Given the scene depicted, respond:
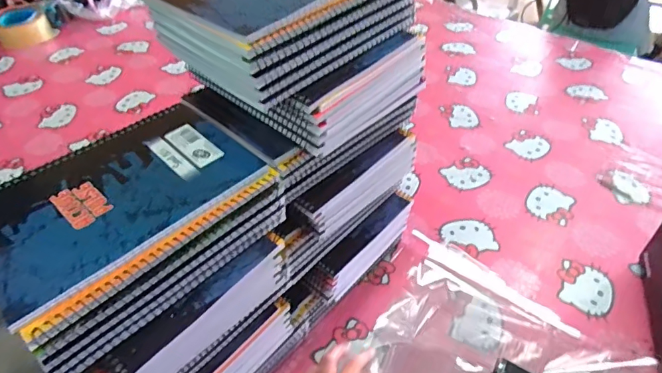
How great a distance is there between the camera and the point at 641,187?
2.361ft

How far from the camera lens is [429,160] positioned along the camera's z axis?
786 millimetres

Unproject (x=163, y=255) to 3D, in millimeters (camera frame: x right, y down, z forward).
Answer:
(-120, 49, 340)

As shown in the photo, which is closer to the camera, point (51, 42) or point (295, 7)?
point (295, 7)

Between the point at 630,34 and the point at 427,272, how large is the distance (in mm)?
1525

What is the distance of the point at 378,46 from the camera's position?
1.359 feet

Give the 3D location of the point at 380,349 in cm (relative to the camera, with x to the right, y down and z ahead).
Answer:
(6.3, 19.8, 55.3)

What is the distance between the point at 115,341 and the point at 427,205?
0.499 m

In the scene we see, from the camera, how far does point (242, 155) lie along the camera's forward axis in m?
0.401

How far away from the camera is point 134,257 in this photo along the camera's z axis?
331 mm

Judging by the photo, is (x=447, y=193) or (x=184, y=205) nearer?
(x=184, y=205)

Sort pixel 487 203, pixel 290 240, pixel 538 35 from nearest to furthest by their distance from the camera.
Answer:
pixel 290 240 → pixel 487 203 → pixel 538 35

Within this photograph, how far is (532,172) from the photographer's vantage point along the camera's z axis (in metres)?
0.758

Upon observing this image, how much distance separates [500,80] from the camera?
97.7cm

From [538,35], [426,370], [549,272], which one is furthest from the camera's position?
[538,35]

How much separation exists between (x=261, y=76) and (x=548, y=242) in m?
0.523

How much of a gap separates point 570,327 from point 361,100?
16.36 inches

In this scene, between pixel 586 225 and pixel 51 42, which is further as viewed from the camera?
pixel 51 42

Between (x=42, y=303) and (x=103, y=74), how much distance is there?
878 mm

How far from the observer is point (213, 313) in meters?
0.372

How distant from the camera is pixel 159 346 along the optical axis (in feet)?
1.123

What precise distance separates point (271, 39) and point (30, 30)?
3.744 feet

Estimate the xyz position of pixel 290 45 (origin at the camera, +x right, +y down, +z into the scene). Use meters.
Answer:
(-0.030, -0.108, 0.340)
